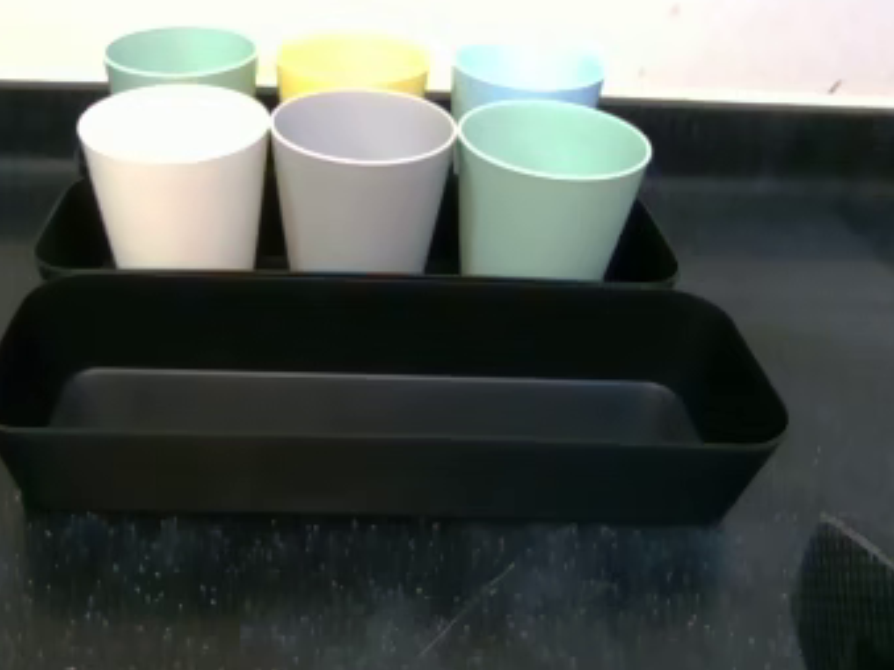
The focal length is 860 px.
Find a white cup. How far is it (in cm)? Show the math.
Location: (170, 138)
Endpoints: (90, 176), (262, 176)
Size in pixels = 262 − 90 = 172 px
Real size ≈ 6.5 cm
Distance = focal length × real size / size in pixels = 860 × 6.5 / 172 = 32.5 cm
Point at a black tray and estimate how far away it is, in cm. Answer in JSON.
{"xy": [188, 391], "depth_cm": 33.1}
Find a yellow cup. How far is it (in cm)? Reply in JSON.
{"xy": [333, 61], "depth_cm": 39.6}
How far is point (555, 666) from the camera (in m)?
0.240
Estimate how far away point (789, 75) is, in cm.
48.3
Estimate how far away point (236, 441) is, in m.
0.256
